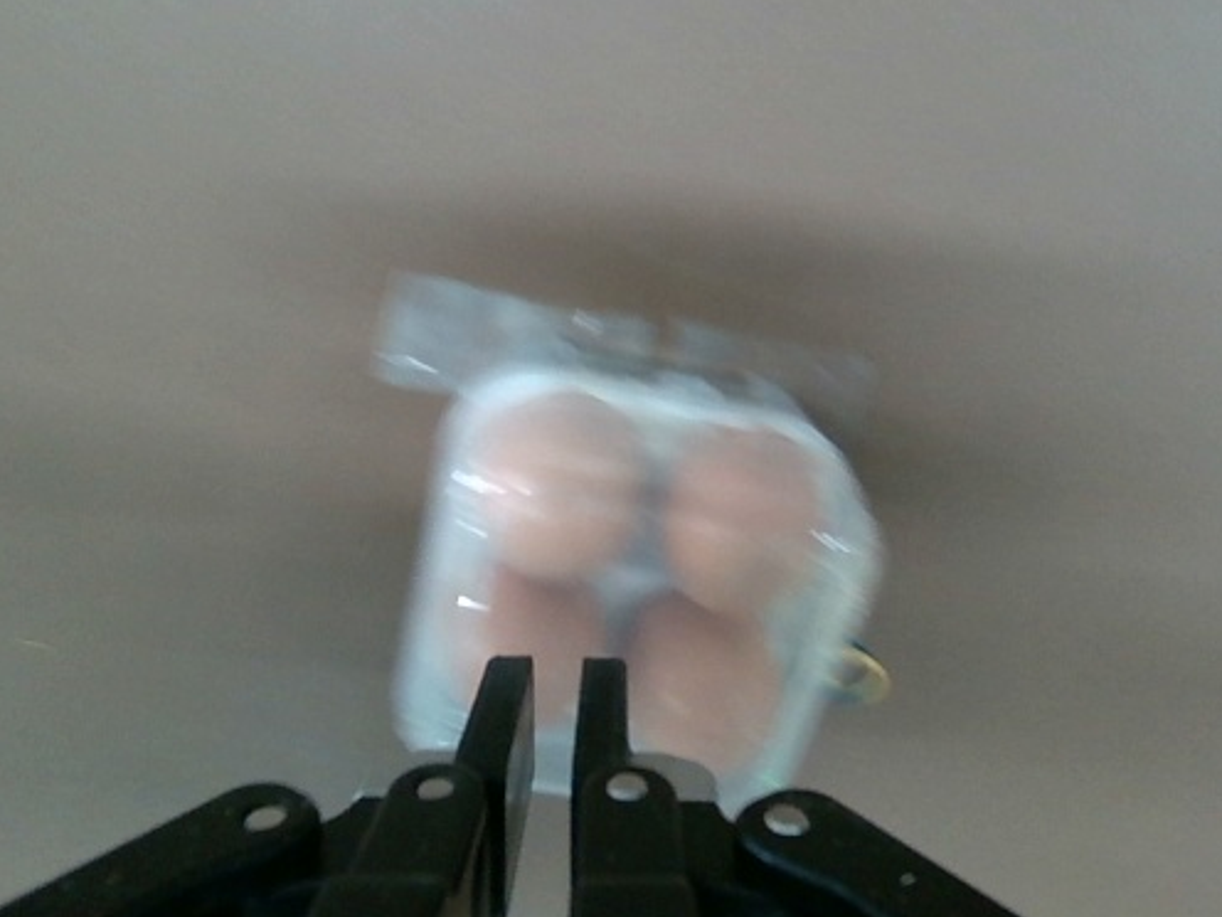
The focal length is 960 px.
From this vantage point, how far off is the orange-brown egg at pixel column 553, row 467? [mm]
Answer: approximately 222 millimetres
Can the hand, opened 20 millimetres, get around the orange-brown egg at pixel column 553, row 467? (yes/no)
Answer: no
